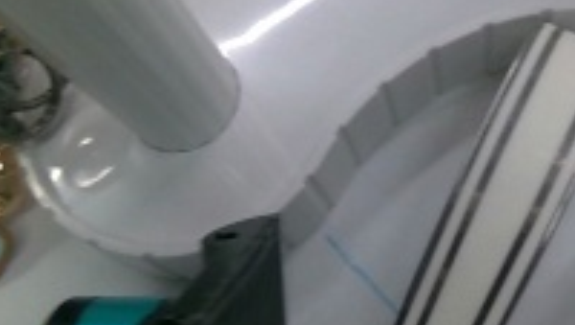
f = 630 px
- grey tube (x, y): 70,1
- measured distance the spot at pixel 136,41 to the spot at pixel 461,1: 5.5 cm
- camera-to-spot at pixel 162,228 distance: 10.7 cm
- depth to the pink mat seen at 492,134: Not in view
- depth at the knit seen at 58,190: Not found
